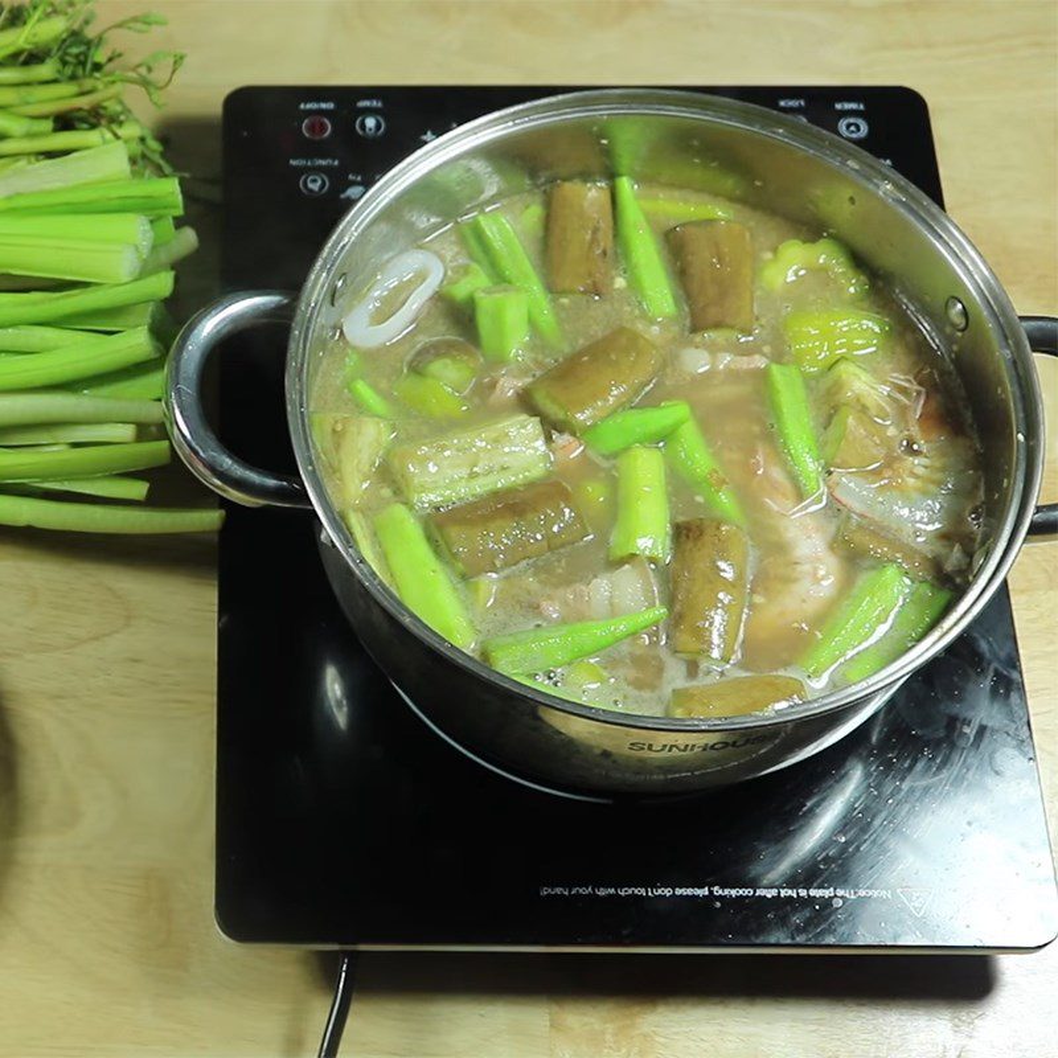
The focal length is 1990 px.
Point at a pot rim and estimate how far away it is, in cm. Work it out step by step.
Pixel: (757, 126)
Opposite edges: (307, 279), (1037, 459)
Size in the image = sqrt((1037 - 307)^2 + (459 - 279)^2) = 752 px
Physical size: about 26.2 cm
Depth = focal length * physical size / size in the image = 1990 * 26.2 / 752 = 69.3 cm
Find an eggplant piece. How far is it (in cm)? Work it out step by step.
Pixel: (471, 462)
Opposite edges: (394, 479), (546, 445)
Size in the image = sqrt((546 - 394)^2 + (479 - 445)^2) = 156 px
Physical size: about 5.5 cm
Depth = focal length * physical size / size in the image = 1990 * 5.5 / 156 = 70.2 cm
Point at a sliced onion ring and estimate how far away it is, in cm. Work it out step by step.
Pixel: (382, 287)
Opposite edges: (352, 344), (435, 254)
Size in the image = sqrt((435 - 352)^2 + (344 - 254)^2) = 122 px
Physical size: about 4.6 cm
Depth = focal length * physical size / size in the image = 1990 * 4.6 / 122 = 75.0 cm
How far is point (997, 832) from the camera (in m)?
0.706
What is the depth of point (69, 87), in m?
0.795
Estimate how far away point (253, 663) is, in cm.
73.2
